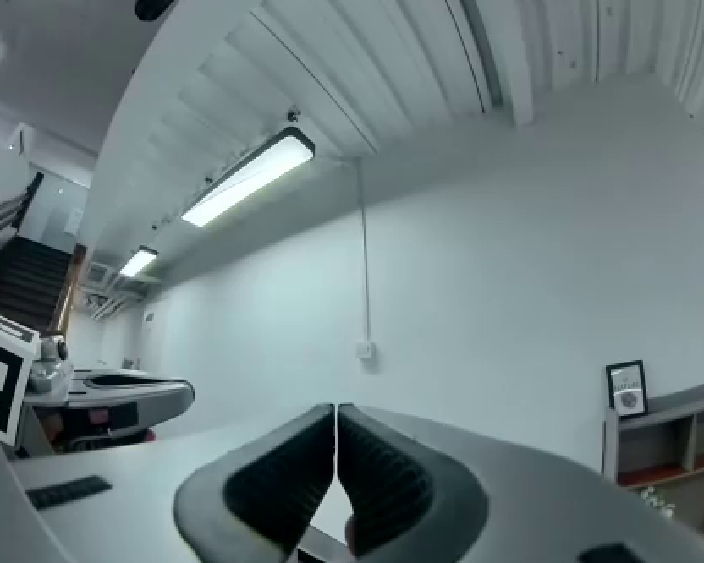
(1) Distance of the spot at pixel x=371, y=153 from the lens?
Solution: 163.4 centimeters
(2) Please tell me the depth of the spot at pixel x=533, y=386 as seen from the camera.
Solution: 84.4 centimeters
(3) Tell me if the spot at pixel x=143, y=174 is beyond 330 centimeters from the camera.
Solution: nope
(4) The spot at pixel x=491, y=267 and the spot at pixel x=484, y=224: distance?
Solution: 21.7 centimeters
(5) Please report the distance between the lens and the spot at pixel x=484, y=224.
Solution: 111.9 centimeters
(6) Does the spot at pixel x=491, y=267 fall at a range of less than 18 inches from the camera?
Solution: nope
